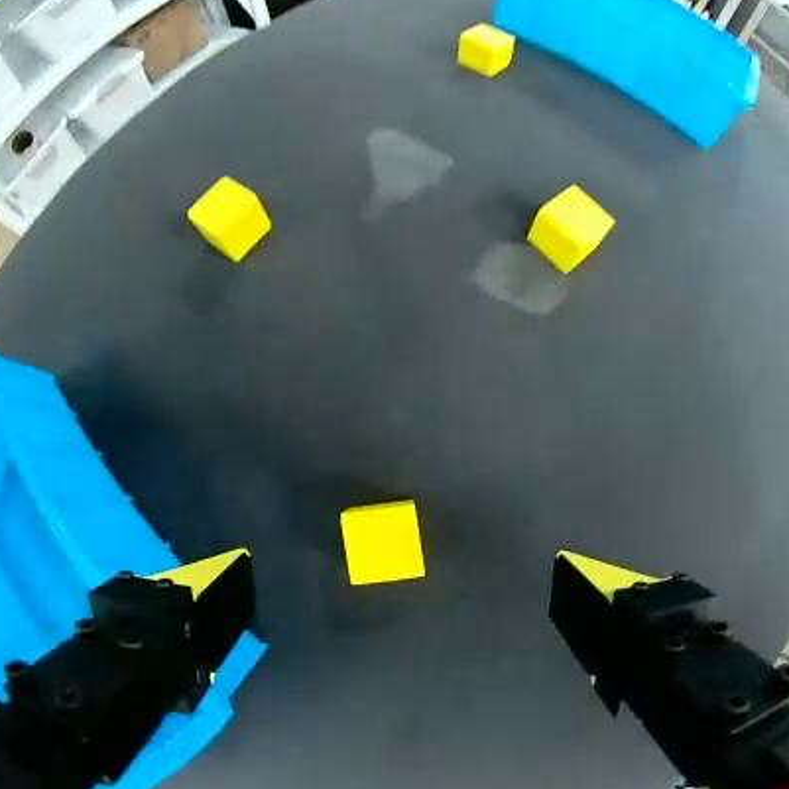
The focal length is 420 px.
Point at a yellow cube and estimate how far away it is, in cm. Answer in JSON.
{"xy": [378, 534], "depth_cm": 15.8}
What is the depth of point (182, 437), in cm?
19.4
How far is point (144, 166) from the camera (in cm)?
22.7
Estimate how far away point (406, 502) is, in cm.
17.0
